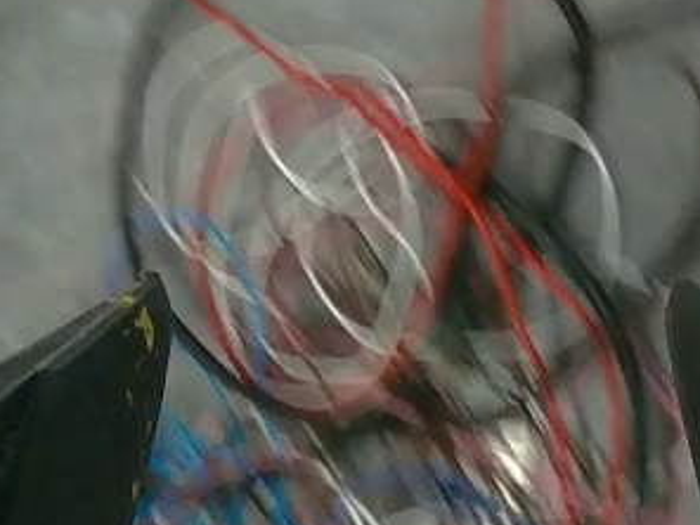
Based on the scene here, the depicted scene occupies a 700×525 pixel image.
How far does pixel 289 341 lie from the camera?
37.6 cm

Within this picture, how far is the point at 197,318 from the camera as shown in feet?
1.330

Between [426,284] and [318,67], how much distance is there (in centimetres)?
11.3

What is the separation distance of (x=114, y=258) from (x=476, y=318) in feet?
0.606

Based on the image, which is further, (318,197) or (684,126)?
(318,197)

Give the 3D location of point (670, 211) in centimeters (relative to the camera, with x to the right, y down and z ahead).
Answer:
(11.4, -1.8, 31.9)

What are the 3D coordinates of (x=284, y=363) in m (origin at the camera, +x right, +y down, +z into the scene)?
(-0.025, 0.039, 0.374)

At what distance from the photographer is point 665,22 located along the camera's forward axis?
329 millimetres

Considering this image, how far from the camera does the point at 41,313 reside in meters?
0.452

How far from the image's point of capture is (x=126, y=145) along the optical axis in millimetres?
441

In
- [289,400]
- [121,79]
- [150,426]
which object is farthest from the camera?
[121,79]

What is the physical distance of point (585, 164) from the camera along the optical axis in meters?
0.334

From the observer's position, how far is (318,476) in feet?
1.179

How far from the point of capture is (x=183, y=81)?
1.415 feet

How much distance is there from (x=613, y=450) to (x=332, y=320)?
0.388 feet

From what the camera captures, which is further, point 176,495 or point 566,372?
point 176,495

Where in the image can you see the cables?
[365,223]
